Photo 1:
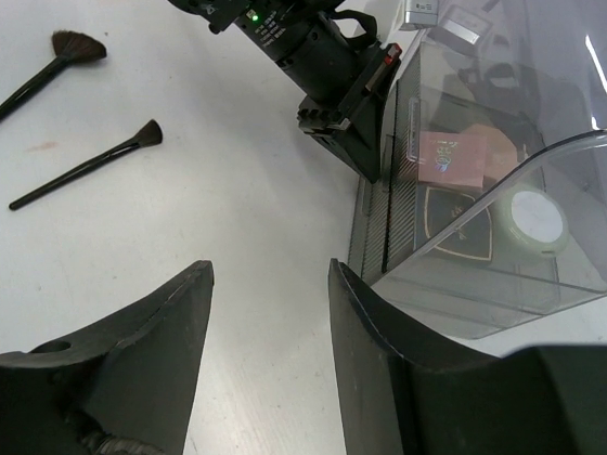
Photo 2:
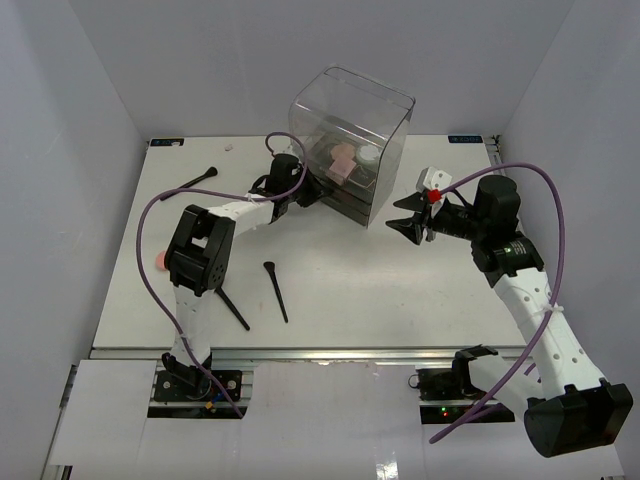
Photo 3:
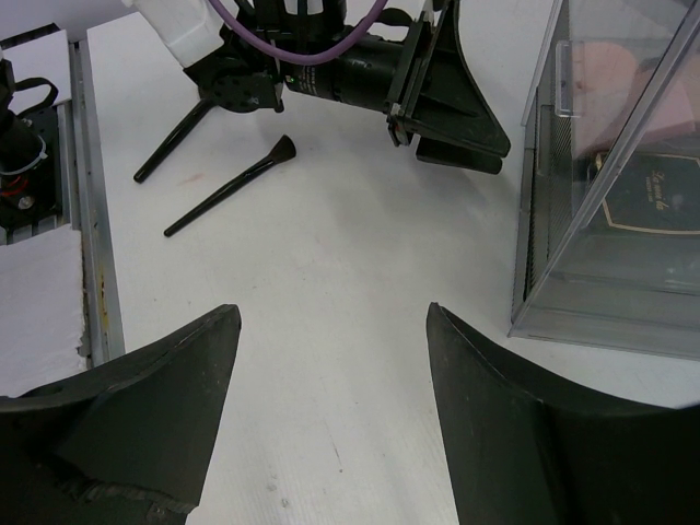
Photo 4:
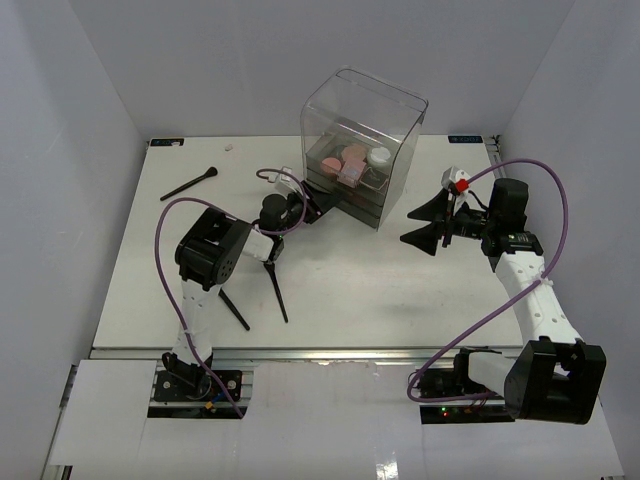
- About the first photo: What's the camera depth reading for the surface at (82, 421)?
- 0.058 m
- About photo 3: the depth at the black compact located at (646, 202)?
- 0.255 m
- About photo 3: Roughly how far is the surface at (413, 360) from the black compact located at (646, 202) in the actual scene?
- 0.202 m
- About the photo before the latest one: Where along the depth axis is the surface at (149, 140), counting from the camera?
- 0.542 m
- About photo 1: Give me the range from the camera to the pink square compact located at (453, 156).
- 0.385 m
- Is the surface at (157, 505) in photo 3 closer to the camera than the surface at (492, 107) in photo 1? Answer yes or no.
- yes
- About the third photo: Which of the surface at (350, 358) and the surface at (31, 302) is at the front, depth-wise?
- the surface at (350, 358)
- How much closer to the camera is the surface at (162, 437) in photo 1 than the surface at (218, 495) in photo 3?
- 0.242 m
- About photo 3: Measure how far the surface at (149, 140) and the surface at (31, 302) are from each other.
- 0.235 m
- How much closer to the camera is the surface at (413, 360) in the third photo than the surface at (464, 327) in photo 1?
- 0.072 m
